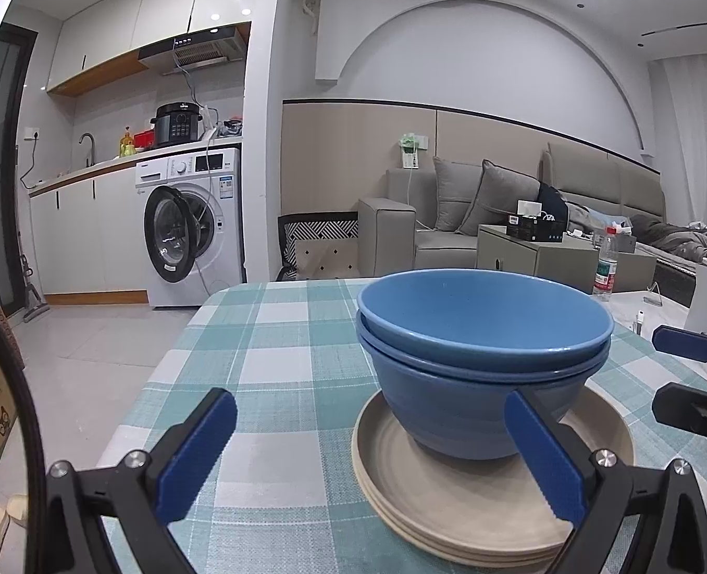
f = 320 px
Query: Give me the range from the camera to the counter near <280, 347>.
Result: about 0.38 m
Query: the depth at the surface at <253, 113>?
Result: about 1.39 m
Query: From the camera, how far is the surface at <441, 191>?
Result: about 1.84 m
